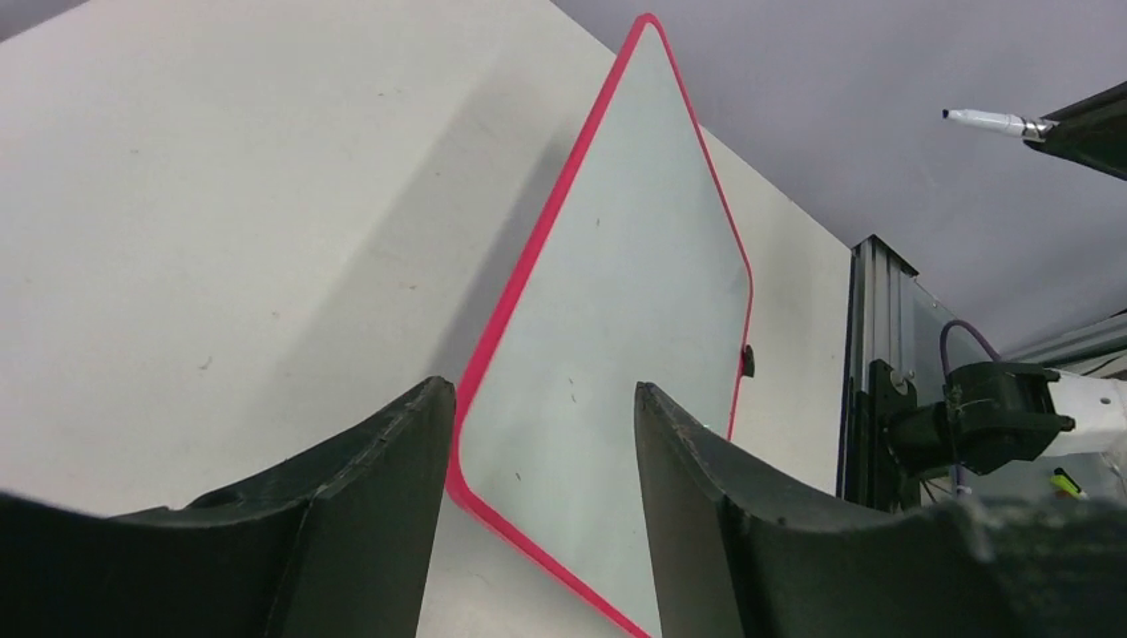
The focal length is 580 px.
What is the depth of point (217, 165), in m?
0.37
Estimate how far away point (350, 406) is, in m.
0.35
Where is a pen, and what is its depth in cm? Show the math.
Position in the image: (990, 122)
Opposite edges: (943, 115), (1045, 132)
Size in pixels = √((1045 − 943)² + (132 − 115)²) = 103 px
Actual size ≈ 4.9 cm
Depth = focal length × actual size ÷ size in pixels = 580 × 4.9 ÷ 103 = 27.6 cm
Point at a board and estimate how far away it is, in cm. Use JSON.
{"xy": [625, 293], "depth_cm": 33.7}
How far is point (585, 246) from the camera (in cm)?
29.9
